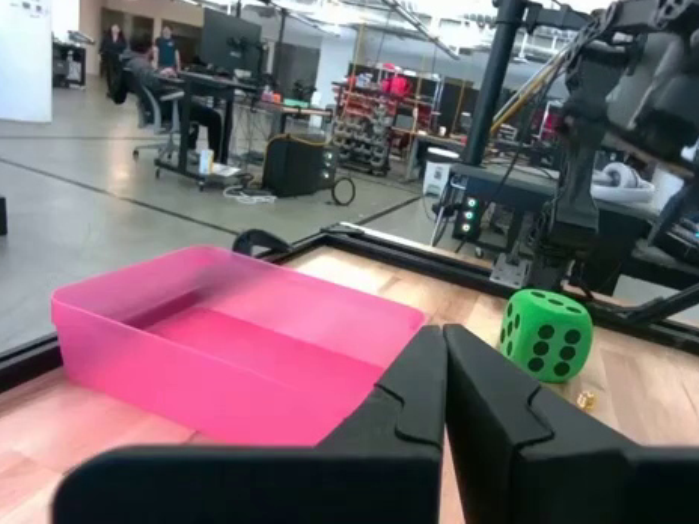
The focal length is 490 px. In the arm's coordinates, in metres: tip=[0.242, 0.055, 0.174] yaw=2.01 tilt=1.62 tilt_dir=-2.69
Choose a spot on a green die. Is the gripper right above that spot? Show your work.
Green die: pixel (547, 321)
Where the gripper would land: below the picture
Offset right in the picture ≈ 0.167 m
Offset up in the picture ≈ 0.359 m
Picture right, in the arm's axes = (cos(yaw), sin(yaw)) = (cos(2.01), sin(2.01)) = (-0.425, 0.905)
Picture up, in the arm's axes = (-sin(yaw), cos(yaw)) = (-0.905, -0.425)
Move = offset right * picture right + offset up * picture up = 0.167 * (-0.425, 0.905) + 0.359 * (-0.905, -0.425) = (-0.396, -0.001) m
New position = tip + move = (0.242, 0.055) + (-0.396, -0.001) = (-0.154, 0.054) m
Length of the move = sqrt((-0.396)^2 + (-0.001)^2) = 0.396 m
Lined up (within 0.02 m)? 0.396 >= 0.02, so no
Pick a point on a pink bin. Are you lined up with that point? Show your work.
Pink bin: pixel (249, 350)
Where the gripper would land: below the picture
Offset right in the picture ≈ -0.119 m
Offset up in the picture ≈ 0.316 m
Picture right, in the arm's axes = (cos(yaw), sin(yaw)) = (cos(2.01), sin(2.01)) = (-0.425, 0.905)
Picture up, in the arm's axes = (-sin(yaw), cos(yaw)) = (-0.905, -0.425)
Move = offset right * picture right + offset up * picture up = -0.119 * (-0.425, 0.905) + 0.316 * (-0.905, -0.425) = (-0.235, -0.242) m
New position = tip + move = (0.242, 0.055) + (-0.235, -0.242) = (0.007, -0.187) m
Length of the move = sqrt((-0.235)^2 + (-0.242)^2) = 0.337 m
Lined up (within 0.02 m)? 0.337 >= 0.02, so no
